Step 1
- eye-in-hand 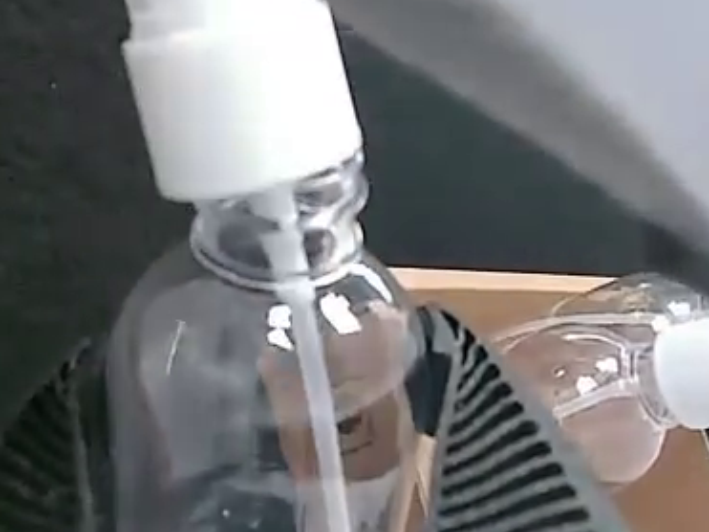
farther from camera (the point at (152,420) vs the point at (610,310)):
point at (610,310)
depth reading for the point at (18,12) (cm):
25
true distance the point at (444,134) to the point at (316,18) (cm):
29
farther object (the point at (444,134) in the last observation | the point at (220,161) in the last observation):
point at (444,134) in the last observation
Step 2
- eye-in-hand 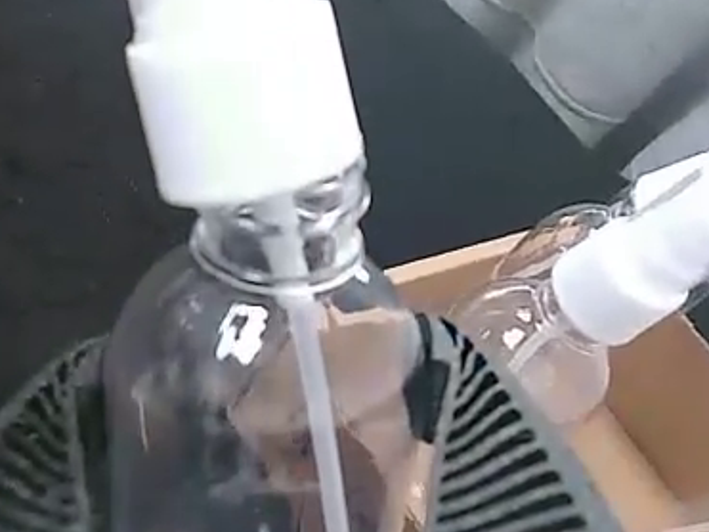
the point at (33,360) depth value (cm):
24
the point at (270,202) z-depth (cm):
9
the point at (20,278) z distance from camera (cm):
26
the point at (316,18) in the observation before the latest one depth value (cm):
9
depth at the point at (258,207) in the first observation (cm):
9
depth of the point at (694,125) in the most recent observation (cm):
62
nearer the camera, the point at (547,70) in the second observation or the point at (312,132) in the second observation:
point at (312,132) in the second observation
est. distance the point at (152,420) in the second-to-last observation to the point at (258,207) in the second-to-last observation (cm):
3
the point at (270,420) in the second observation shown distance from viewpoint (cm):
10
